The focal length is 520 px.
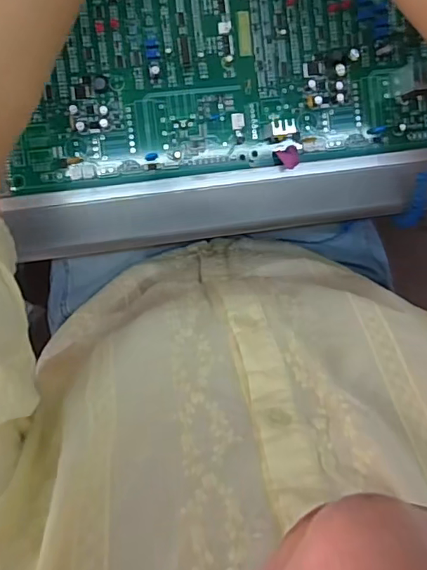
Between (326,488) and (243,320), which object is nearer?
(326,488)

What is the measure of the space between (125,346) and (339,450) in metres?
0.128

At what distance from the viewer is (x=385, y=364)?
292mm

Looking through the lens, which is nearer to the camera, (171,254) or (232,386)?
(232,386)

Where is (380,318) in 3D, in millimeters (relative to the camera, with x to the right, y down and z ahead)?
(101, 18, 315)

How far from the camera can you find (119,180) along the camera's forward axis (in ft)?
1.269

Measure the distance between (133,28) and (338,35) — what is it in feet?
0.527

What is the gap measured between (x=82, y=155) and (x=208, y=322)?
6.41 inches

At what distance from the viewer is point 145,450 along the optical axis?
0.859 ft

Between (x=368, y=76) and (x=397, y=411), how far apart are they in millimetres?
260

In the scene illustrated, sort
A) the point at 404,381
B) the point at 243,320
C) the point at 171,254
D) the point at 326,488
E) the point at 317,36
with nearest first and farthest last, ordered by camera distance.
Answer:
1. the point at 326,488
2. the point at 404,381
3. the point at 243,320
4. the point at 317,36
5. the point at 171,254

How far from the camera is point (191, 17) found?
1.210 ft

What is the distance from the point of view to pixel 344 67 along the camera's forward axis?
0.366m

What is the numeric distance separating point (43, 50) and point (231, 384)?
214mm

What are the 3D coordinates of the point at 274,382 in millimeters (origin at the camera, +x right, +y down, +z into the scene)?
(34, 51, 293)

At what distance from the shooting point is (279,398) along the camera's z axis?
0.936ft

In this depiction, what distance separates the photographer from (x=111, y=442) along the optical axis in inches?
10.17

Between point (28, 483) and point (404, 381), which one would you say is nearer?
point (28, 483)

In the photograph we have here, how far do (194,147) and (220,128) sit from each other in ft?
0.082

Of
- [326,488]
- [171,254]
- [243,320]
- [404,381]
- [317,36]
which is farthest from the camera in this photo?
[171,254]

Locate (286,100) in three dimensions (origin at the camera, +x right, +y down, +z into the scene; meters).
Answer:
(0.058, -0.145, 0.388)

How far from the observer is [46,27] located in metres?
0.272

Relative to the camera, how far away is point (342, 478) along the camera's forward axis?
9.85 inches
